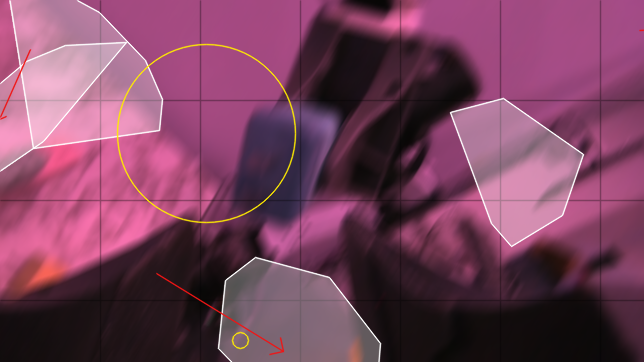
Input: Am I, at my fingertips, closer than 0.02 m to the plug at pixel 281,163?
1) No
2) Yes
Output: 1
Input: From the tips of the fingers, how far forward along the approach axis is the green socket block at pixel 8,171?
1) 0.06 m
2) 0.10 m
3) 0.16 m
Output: 3
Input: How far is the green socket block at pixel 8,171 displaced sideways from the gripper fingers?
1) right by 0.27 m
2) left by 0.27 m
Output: 2
